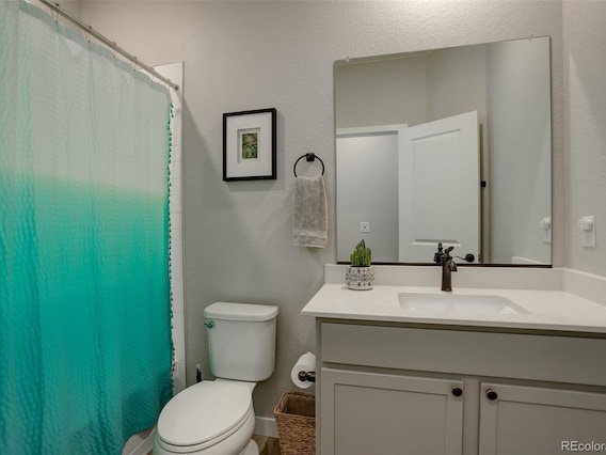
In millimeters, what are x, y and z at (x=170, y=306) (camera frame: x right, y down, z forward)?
(-768, 452, 1914)

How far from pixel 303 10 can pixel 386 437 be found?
2.04 m

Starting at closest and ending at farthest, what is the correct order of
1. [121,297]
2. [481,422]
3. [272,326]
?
[481,422] < [121,297] < [272,326]

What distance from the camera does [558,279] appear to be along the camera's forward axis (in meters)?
1.57

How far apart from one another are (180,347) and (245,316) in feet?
1.90

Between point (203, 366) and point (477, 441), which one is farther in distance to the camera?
point (203, 366)

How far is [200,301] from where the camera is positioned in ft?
6.48

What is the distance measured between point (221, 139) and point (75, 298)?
3.68 ft

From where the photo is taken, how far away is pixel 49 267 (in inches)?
44.8

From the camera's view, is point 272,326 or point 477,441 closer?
point 477,441

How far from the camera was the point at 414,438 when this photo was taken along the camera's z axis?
1198 millimetres

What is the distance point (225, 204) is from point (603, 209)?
1695mm

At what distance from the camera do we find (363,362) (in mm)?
1233

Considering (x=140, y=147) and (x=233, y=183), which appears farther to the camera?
(x=233, y=183)

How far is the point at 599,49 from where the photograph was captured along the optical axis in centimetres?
133

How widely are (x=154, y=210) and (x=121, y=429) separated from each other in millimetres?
1008

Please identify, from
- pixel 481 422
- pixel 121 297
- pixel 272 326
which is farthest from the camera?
pixel 272 326

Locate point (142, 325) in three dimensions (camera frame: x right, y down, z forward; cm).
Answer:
(-80, 48, 164)

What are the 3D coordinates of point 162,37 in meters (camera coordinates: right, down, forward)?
(-0.86, -1.16, 2.02)

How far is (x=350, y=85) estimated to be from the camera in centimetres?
177

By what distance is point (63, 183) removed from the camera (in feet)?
3.87

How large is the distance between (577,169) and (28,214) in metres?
2.11

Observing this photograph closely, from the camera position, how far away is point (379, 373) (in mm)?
1228
